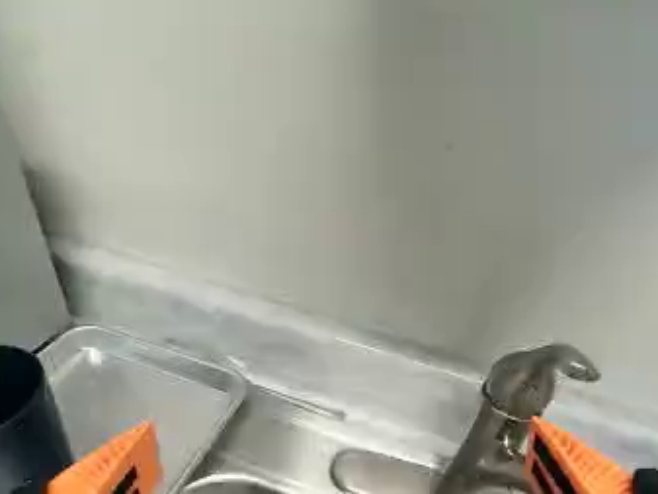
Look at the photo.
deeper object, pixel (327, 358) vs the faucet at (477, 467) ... pixel (327, 358)
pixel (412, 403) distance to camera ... 19.3 in
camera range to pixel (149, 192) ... 20.3 in
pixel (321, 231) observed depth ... 18.4 in
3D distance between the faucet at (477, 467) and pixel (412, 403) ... 5.7 in
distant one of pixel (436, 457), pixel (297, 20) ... pixel (436, 457)
